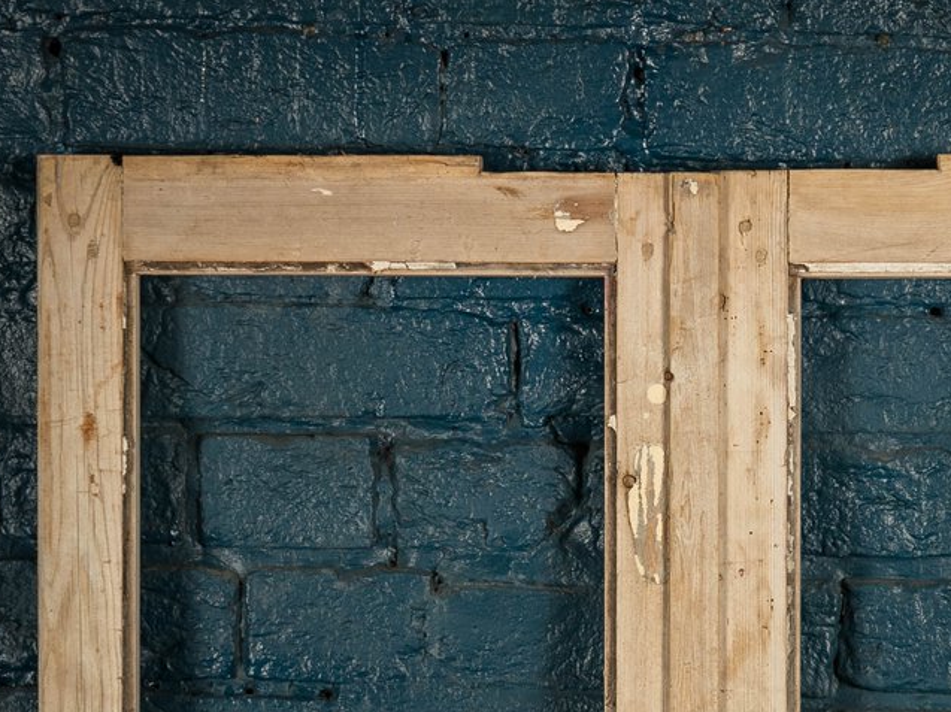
Input: Determine the distance from the top rail of frame @ [360, 214] to the wooden window frame @ [702, 638]. Tell me briefly.
Output: I'd say 30.1 centimetres.
Input: Guess how far the point at [766, 633] is from the lens. Tell me briefly.
Output: 109.0 centimetres, roughly.
Input: How far away does the wooden window frame @ [702, 638] sit from the point where this was shot? Tell me briefly.
Output: It's 109.0 centimetres away.
Input: From the camera, how far is the top rail of frame @ [360, 214]? Tell me briefly.
Output: 109.7 centimetres, roughly.
